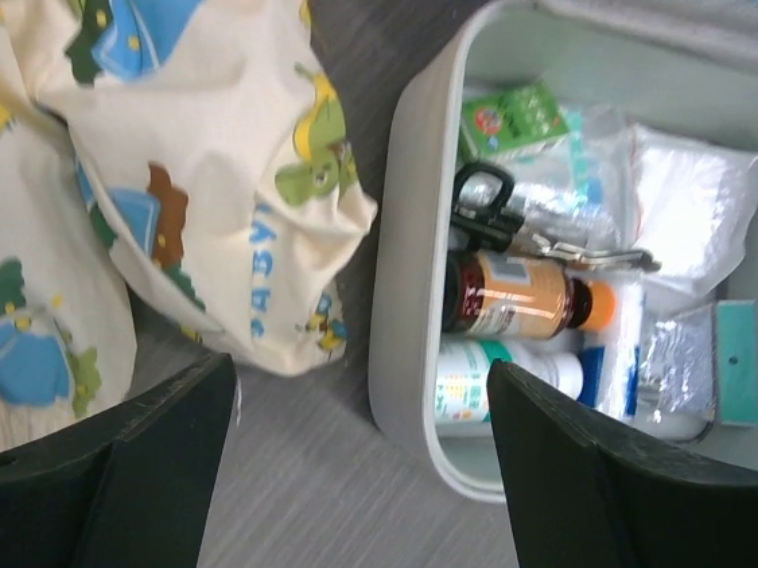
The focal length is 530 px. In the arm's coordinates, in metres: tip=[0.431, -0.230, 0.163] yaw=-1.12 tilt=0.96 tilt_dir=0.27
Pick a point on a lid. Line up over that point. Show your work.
Lid: pixel (708, 18)
Going straight down, the gripper lands at: (301, 353)
Gap right in the image ≈ 0.174 m
Gap up in the image ≈ 0.156 m
Image right, in the arm's axes = (cos(yaw), sin(yaw)) = (cos(-1.12), sin(-1.12)) = (0.436, -0.900)
Image up, in the arm's axes = (-sin(yaw), cos(yaw)) = (0.900, 0.436)
Move = gap right × image right + gap up × image up = 0.174 × (0.436, -0.900) + 0.156 × (0.900, 0.436) = (0.216, -0.089) m
Target = tip + move = (0.431, -0.230) + (0.216, -0.089) = (0.647, -0.319) m
Length of the move = √(0.216² + (-0.089)²) = 0.234 m
Lined up already (within 0.02 m)? 0.234 ≥ 0.02, so no
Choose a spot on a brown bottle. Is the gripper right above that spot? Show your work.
Brown bottle: pixel (496, 294)
Going straight down, the gripper lands at: (301, 353)
Gap right in the image ≈ 0.094 m
Gap up in the image ≈ 0.030 m
Image right, in the arm's axes = (cos(yaw), sin(yaw)) = (cos(-1.12), sin(-1.12)) = (0.436, -0.900)
Image up, in the arm's axes = (-sin(yaw), cos(yaw)) = (0.900, 0.436)
Move = gap right × image right + gap up × image up = 0.094 × (0.436, -0.900) + 0.030 × (0.900, 0.436) = (0.068, -0.072) m
Target = tip + move = (0.431, -0.230) + (0.068, -0.072) = (0.499, -0.302) m
Length of the move = √(0.068² + (-0.072)²) = 0.099 m
Lined up (within 0.02 m)? 0.099 ≥ 0.02, so no
